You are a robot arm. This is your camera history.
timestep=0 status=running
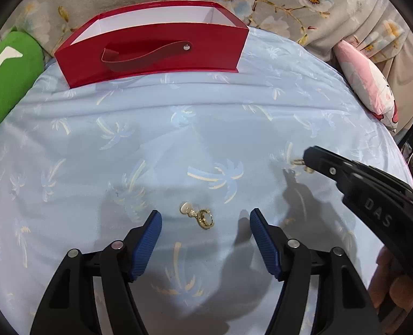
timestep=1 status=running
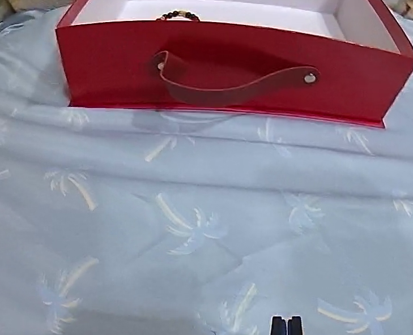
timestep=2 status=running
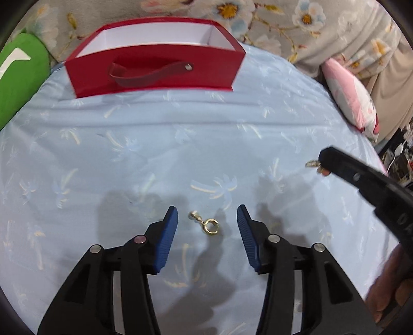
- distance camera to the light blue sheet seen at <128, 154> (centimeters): 17.0
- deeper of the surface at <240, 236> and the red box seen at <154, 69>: red box seen at <154, 69>
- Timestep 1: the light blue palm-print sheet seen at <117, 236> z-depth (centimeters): 22.2
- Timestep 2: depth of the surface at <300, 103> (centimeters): 35.5
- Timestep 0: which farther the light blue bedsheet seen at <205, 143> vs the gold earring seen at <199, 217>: light blue bedsheet
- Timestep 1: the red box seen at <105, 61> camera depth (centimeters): 29.1
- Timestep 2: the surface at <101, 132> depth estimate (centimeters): 17.7
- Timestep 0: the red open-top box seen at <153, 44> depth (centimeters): 19.0
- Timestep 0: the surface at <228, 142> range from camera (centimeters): 17.0
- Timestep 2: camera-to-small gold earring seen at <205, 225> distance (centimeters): 14.3
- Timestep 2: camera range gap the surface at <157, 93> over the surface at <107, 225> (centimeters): 11.9
